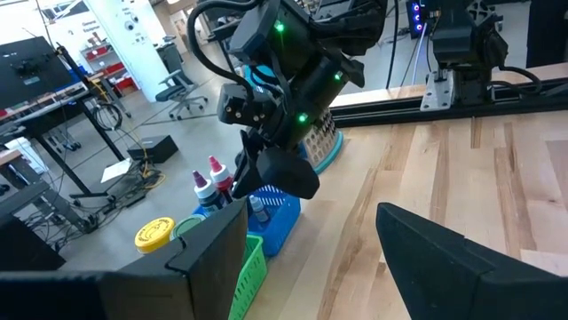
Going to the small bottle at [259, 212] and then back again, does the gripper move leftward first, in the camera's view? Return JSON.
=> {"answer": "yes"}
If this photo were flipped left-to-right, would the small bottle at [259, 212] appear to the right or left of the yellow cap at [153, 236]? Return JSON.
=> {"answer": "left"}
